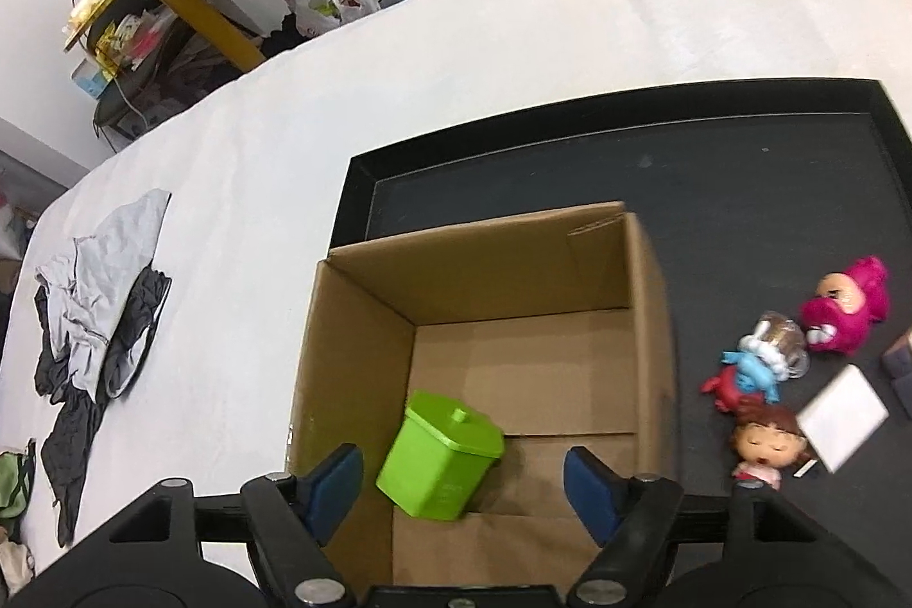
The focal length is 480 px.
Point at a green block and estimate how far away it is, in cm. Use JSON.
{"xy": [442, 452], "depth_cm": 21.9}
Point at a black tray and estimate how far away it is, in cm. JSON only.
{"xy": [756, 186], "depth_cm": 25.1}
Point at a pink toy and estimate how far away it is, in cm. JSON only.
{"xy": [852, 299], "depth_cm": 18.3}
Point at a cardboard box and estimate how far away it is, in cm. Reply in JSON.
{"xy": [538, 319], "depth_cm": 27.6}
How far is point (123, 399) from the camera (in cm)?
47.4
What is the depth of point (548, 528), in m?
0.23
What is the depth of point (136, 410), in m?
0.45
